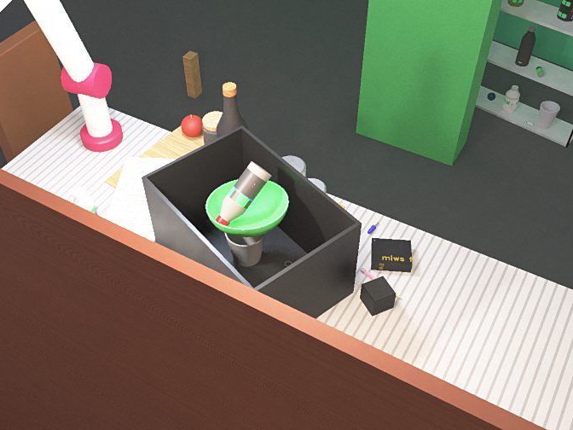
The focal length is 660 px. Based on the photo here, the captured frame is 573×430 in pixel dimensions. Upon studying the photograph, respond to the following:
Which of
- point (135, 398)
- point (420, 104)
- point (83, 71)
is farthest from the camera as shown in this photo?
point (420, 104)

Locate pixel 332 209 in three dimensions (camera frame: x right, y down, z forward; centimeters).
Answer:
(9.1, -1.1, 130.1)

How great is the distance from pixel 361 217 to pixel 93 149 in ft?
2.387

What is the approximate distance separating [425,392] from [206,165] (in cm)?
91.8

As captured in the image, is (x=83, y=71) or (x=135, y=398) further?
(x=83, y=71)

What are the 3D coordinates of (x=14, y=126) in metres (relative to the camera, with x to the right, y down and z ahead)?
(-1.054, -0.342, 2.501)

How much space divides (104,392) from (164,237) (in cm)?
36.9

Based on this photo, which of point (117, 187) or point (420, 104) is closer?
point (117, 187)

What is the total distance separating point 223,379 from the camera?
2.798 ft

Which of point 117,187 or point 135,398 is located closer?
point 135,398

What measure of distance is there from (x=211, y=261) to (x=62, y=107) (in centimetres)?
174.0

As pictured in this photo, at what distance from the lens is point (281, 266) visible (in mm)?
1460

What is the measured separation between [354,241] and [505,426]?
0.694 meters

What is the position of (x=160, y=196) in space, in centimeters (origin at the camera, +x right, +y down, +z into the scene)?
(-25.1, -3.7, 130.5)

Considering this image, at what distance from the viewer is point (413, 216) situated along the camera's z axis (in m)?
2.776

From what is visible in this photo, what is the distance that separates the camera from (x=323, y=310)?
4.504ft

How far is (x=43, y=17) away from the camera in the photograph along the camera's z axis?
1390mm

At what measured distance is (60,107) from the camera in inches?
105.98

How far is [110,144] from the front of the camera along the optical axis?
172.2 cm

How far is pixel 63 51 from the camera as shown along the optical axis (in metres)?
1.487

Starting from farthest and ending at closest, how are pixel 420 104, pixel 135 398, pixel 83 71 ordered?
pixel 420 104 → pixel 83 71 → pixel 135 398

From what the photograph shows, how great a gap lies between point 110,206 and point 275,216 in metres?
0.452

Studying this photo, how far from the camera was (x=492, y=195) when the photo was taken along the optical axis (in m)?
2.857
